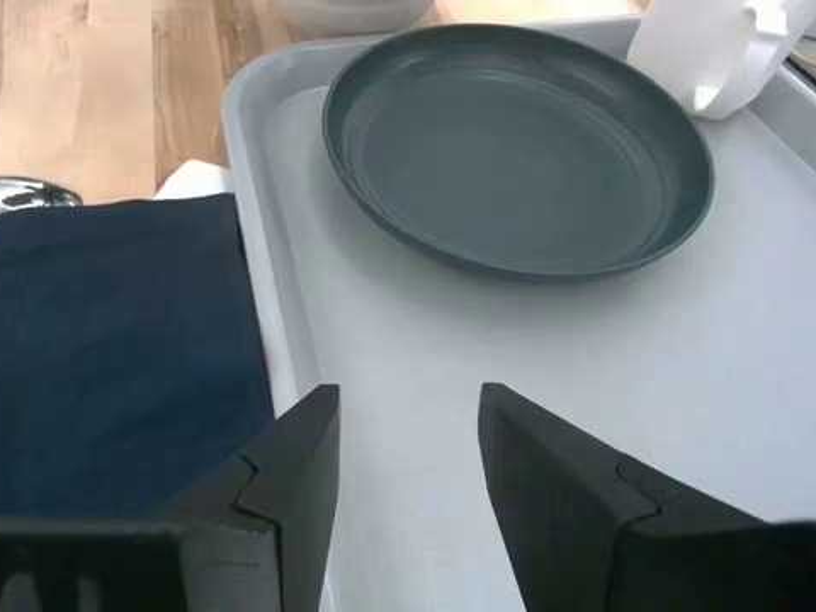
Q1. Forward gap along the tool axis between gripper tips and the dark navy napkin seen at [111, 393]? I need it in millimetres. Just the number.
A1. 93

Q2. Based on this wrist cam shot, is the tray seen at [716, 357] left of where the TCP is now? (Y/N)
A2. N

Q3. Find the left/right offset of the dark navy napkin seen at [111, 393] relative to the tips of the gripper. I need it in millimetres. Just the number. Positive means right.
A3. -106

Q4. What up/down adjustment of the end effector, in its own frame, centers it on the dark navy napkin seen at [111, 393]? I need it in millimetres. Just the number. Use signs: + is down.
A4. 49

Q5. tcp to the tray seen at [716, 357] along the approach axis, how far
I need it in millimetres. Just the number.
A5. 130

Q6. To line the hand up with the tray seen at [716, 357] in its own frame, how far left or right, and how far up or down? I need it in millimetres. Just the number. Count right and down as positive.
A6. 151, 52

